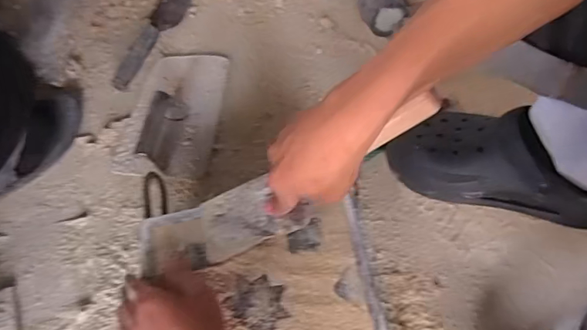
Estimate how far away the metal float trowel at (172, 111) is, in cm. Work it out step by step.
Edges: (191, 54), (165, 177)
True span: about 19.0 cm
Apparent span = sqrt((191 - 165)^2 + (177 - 54)^2) = 126 px
Focal length: about 450 px
Distance from the camera = focal length * true span / apparent span = 450 * 19.0 / 126 = 67.9 cm
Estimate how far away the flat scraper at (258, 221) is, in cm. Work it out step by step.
Edges: (204, 251), (308, 206)
True span: about 11.7 cm
Apparent span = sqrt((308 - 204)^2 + (251 - 206)^2) = 113 px
Distance from the camera = focal length * true span / apparent span = 450 * 11.7 / 113 = 46.6 cm
